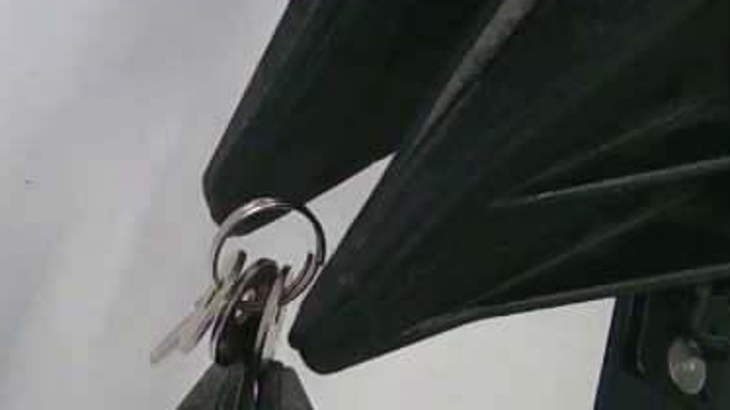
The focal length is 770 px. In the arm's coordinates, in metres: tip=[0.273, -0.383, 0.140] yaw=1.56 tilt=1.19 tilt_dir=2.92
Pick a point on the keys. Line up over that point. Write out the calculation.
Keys: pixel (246, 307)
Going straight down, the gripper lands at: (260, 375)
Offset right in the picture ≈ -0.012 m
Offset up in the picture ≈ 0.008 m
Picture right, in the arm's axes = (cos(yaw), sin(yaw)) = (cos(1.56), sin(1.56)) = (0.011, 1.000)
Picture up, in the arm's axes = (-sin(yaw), cos(yaw)) = (-1.000, 0.011)
Move = offset right × picture right + offset up × picture up = -0.012 × (0.011, 1.000) + 0.008 × (-1.000, 0.011) = (-0.008, -0.012) m
Target = tip + move = (0.273, -0.383) + (-0.008, -0.012) = (0.265, -0.395) m
Distance to move = √((-0.008)² + (-0.012)²) = 0.014 m
Lined up already (within 0.02 m)? 0.014 < 0.02, so yes
